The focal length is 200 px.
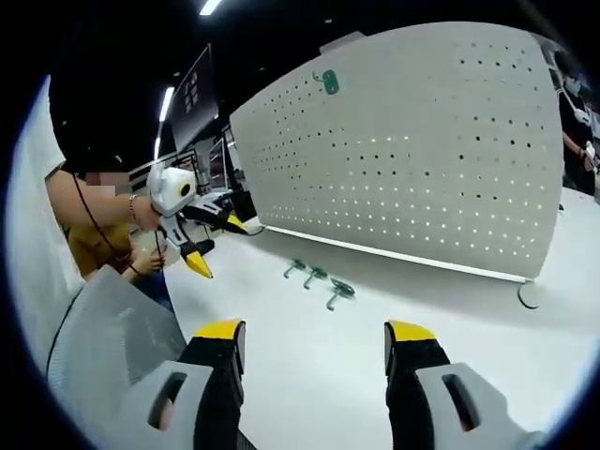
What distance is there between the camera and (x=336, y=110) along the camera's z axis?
0.278 metres

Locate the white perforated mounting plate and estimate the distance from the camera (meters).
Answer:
(412, 150), 0.233 meters

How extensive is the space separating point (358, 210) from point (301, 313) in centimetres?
20.1

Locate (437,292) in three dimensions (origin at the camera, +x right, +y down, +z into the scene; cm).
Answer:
(18.0, 9.0, 23.4)

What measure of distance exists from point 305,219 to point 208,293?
0.274 meters

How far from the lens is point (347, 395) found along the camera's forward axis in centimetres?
14.6

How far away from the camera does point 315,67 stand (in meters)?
0.253

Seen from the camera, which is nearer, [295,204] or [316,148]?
[316,148]

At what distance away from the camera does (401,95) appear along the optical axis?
0.659 feet

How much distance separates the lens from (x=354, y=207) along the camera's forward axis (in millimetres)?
352

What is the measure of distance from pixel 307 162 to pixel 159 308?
42.9cm

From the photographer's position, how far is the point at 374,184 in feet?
0.991

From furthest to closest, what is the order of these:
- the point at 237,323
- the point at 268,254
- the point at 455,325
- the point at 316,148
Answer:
the point at 268,254 > the point at 316,148 > the point at 455,325 > the point at 237,323

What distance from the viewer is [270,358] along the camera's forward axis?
20.7 centimetres

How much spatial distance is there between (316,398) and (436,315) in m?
0.176

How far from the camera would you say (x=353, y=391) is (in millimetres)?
149

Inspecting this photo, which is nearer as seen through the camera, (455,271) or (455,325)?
(455,325)

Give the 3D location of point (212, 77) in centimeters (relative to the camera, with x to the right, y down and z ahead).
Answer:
(-37.1, -57.2, 50.2)
